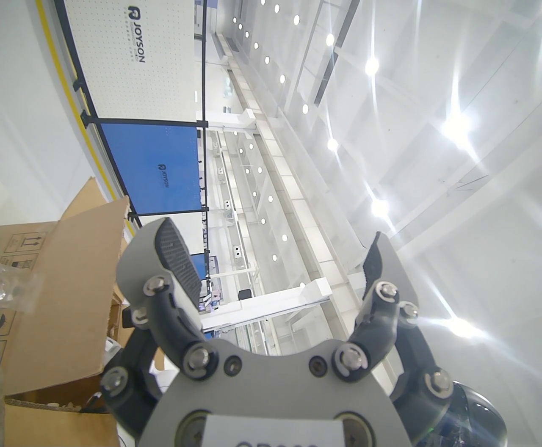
> The spot at pixel (70, 190) and the spot at pixel (396, 93): which is further from the camera? Answer in JSON.
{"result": "spot at pixel (396, 93)"}
> The spot at pixel (407, 197) and the spot at pixel (184, 216): which is further from the camera? Answer in JSON.
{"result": "spot at pixel (407, 197)"}
> The spot at pixel (121, 155) and the spot at pixel (481, 133): which is further from the camera? Answer in JSON.
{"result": "spot at pixel (481, 133)"}
